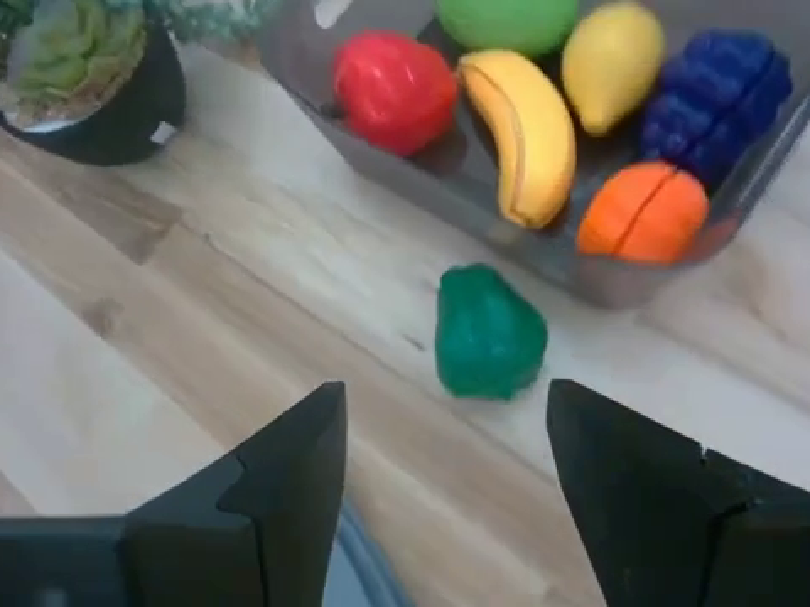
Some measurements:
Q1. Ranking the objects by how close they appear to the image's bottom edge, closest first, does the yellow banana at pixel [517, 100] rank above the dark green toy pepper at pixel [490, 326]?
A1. No.

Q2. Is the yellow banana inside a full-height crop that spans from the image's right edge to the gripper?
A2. Yes.

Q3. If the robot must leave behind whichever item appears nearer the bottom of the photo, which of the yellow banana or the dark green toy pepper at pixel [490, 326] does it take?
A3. The yellow banana.

